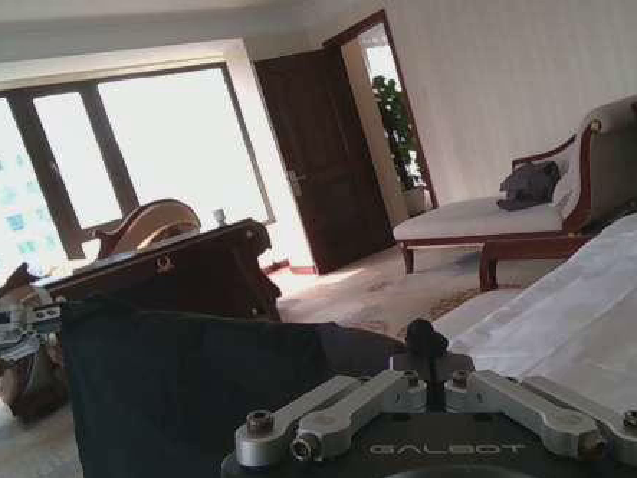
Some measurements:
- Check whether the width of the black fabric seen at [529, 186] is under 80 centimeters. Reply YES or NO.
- YES
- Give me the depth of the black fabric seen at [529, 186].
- The depth is 137.0 inches.
